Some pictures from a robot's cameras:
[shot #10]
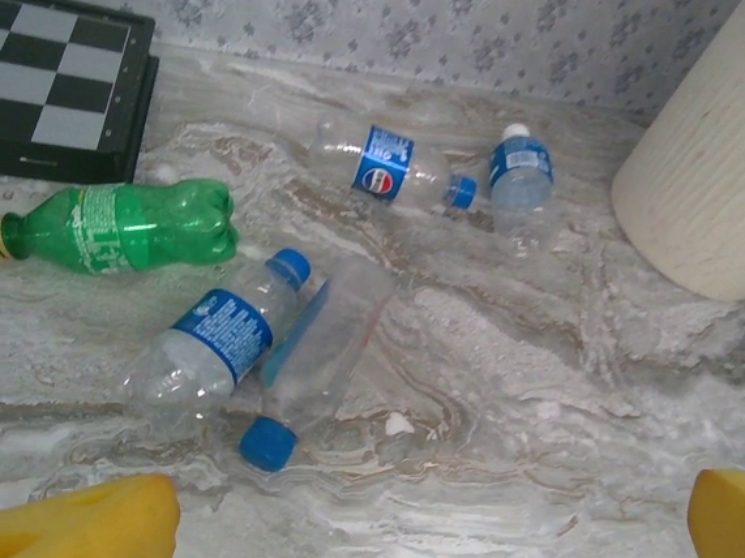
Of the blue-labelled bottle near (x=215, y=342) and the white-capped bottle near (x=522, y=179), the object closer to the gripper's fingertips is the blue-labelled bottle.
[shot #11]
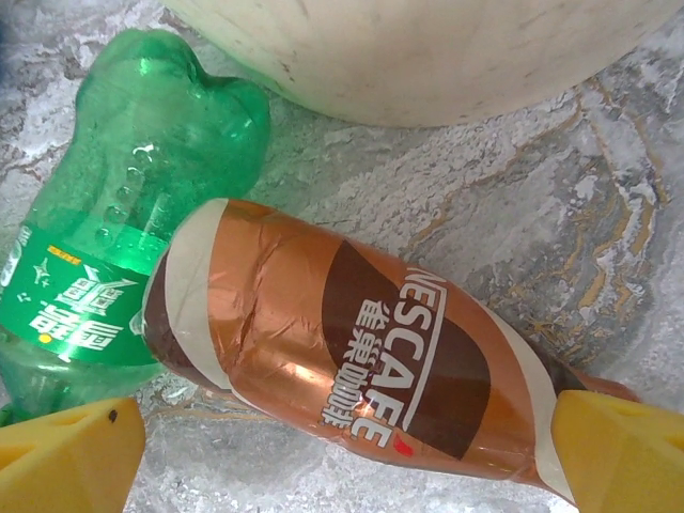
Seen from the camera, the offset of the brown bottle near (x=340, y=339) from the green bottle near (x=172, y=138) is 4.7 centimetres right, 5.3 centimetres down and 2.0 centimetres back.
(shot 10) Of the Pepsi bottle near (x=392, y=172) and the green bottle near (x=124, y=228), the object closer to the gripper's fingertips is the green bottle.
